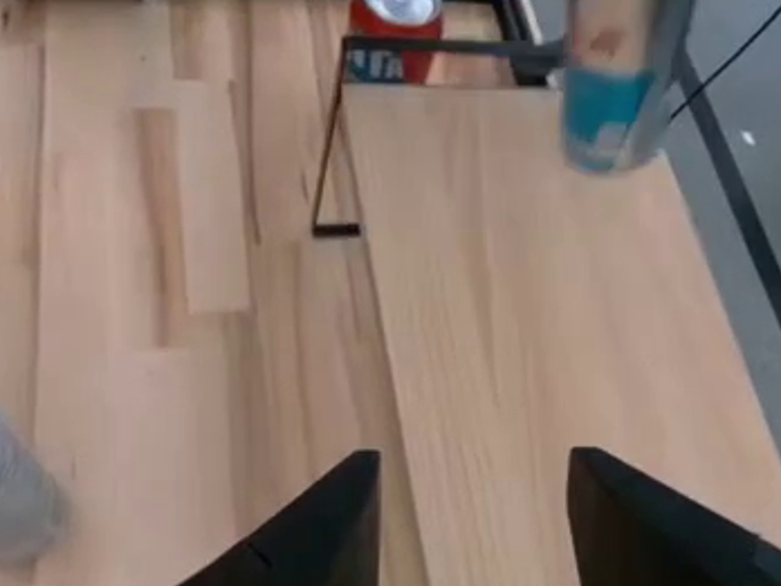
Distance from the fingertips to the board located at (x=533, y=279): 28.9 cm.
Distance from the fingertips to the held can located at (x=622, y=63): 27.4 cm.
